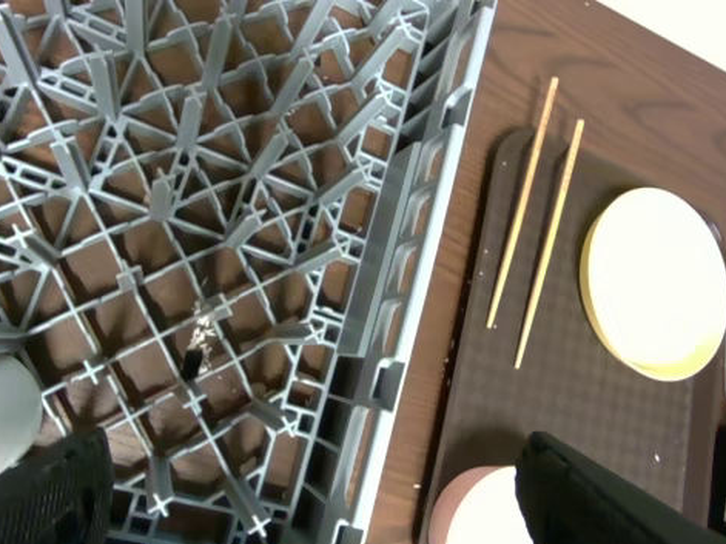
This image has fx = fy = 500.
How far must the arm move sideways so the gripper is aligned with the grey dish rack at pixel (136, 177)? Left 0.123 metres
Would the hand remain short of the grey dish rack following a 0.2 metres forward move along its axis? True or false? True
